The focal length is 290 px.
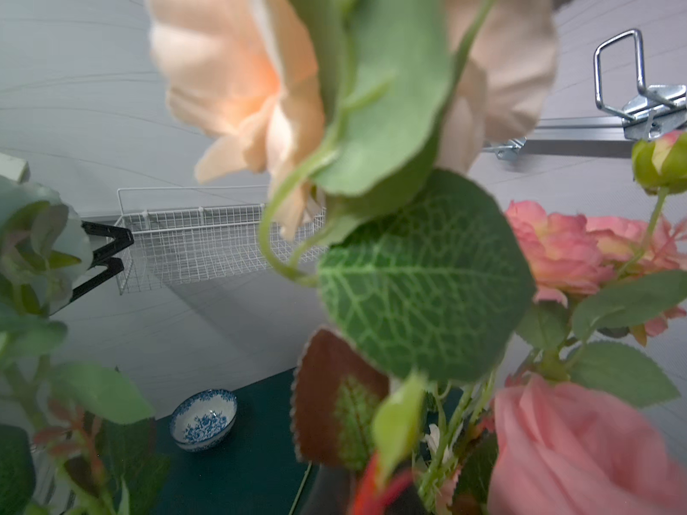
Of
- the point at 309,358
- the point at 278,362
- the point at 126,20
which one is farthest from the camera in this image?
the point at 278,362

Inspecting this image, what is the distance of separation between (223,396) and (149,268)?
30.7 cm

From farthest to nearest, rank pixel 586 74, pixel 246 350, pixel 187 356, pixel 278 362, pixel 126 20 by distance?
pixel 278 362
pixel 246 350
pixel 187 356
pixel 126 20
pixel 586 74

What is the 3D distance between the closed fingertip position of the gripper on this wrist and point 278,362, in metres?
0.76

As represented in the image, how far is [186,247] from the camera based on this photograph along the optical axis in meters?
0.61

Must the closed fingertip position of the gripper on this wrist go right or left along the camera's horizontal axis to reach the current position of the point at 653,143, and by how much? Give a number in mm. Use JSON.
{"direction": "right", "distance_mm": 172}

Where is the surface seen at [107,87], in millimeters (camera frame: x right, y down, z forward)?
(-402, -271, 509)

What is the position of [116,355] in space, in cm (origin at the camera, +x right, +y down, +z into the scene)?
(-46.0, 18.5, 61.4)

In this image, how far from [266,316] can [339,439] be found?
0.71m

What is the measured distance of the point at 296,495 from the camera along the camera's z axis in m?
0.51

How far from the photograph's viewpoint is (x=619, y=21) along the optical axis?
410 mm

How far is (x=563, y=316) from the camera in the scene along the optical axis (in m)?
0.14

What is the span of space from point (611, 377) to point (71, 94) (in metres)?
0.74

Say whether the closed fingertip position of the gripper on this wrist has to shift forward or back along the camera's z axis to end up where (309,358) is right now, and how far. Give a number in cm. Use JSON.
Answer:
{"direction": "back", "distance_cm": 2.0}

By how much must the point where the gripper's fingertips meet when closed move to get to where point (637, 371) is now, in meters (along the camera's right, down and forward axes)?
(0.132, 0.001, 0.033)

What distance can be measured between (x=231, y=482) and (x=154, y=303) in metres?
0.36

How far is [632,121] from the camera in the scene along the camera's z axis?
1.293ft

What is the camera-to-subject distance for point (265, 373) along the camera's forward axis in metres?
0.79

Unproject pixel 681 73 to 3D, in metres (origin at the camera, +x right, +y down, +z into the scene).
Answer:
(0.454, -0.231, 0.359)

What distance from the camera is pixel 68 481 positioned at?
134 millimetres

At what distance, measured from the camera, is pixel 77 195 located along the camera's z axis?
52.7 centimetres

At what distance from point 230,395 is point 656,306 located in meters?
0.72

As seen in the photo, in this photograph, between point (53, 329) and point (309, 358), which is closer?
point (309, 358)

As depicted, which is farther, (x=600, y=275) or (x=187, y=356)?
(x=187, y=356)

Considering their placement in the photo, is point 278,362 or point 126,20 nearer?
point 126,20

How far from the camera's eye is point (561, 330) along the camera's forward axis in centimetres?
13.6

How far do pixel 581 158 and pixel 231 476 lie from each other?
0.80m
